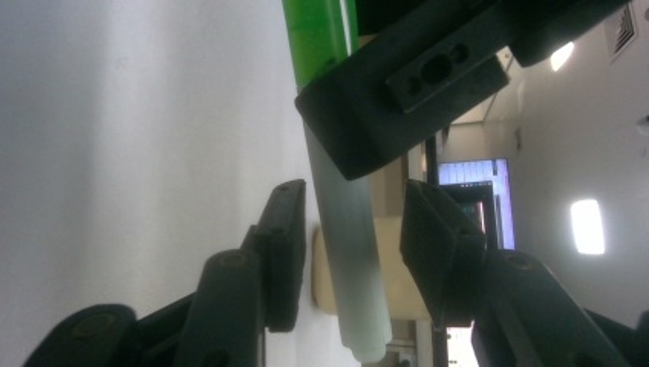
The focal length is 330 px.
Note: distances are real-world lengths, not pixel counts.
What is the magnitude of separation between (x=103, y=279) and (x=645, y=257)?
10.560ft

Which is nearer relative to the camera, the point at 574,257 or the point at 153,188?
the point at 153,188

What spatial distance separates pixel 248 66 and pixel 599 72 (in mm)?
3407

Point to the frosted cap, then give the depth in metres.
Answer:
[348, 253], 0.085 metres

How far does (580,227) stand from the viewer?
2.891 meters

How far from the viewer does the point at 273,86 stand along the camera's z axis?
24.0cm

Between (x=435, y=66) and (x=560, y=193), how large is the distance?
3775 millimetres

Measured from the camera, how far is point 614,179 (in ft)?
8.296

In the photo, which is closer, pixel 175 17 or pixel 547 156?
pixel 175 17

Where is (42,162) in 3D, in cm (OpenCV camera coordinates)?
(-7.8, -0.6, 9.2)

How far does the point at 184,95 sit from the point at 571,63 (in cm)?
373.4

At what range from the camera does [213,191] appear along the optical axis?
0.544 feet

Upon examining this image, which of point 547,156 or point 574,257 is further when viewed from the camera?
point 547,156

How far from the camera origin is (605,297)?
104.59 inches

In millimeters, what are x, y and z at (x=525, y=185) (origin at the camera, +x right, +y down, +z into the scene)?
(2240, 26, 3674)

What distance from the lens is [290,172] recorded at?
263 mm

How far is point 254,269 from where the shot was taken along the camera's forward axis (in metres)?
0.061

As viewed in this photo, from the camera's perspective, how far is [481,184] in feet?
5.863
